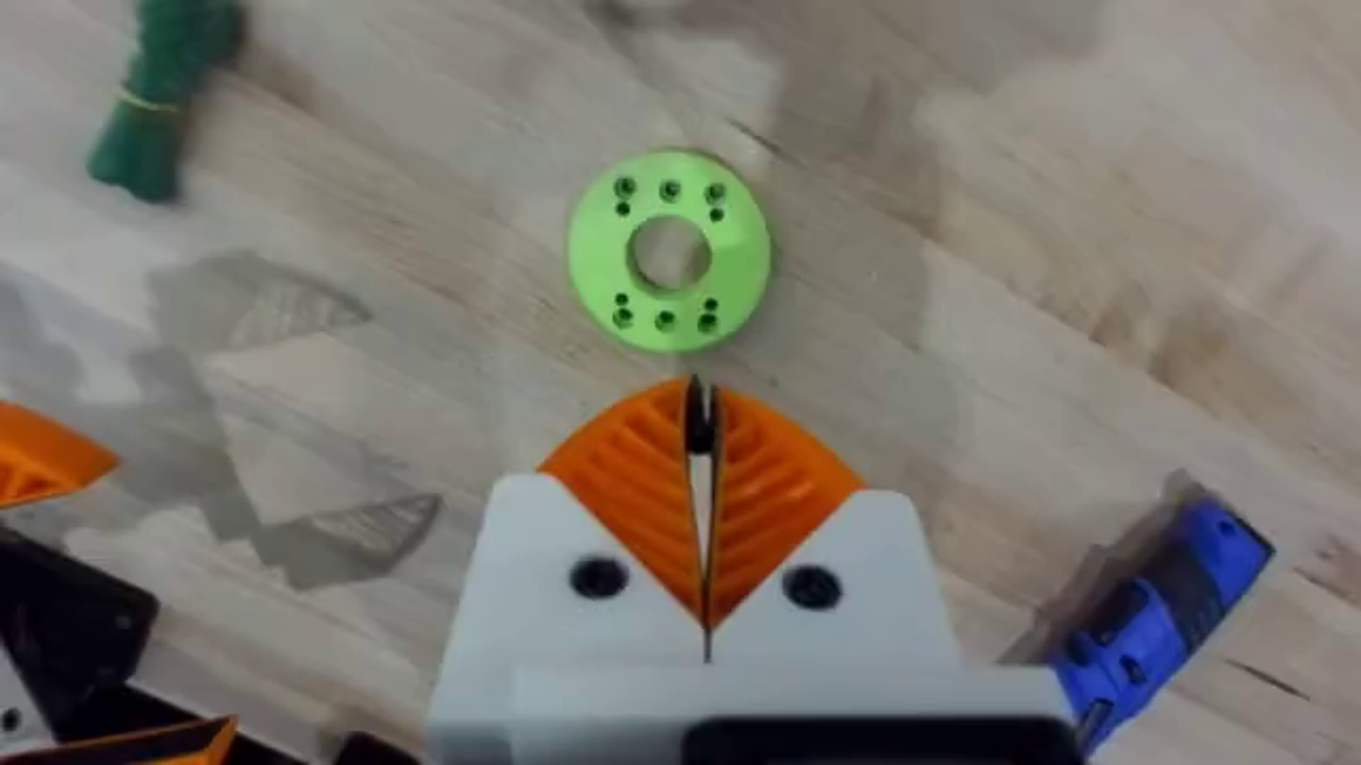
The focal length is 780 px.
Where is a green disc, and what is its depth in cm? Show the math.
Position in the image: (670, 247)
Edge pixels: (599, 181), (742, 323)
Size in pixels = √((742 - 599)² + (323 - 181)²) = 202 px
Physical size ≈ 8.9 cm
Distance from the camera = focal length · physical size / size in pixels = 780 · 8.9 / 202 = 34.4 cm
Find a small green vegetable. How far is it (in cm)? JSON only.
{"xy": [156, 81], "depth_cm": 31.8}
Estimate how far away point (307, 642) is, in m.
0.45
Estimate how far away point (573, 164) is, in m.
0.35
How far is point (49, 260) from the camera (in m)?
0.37
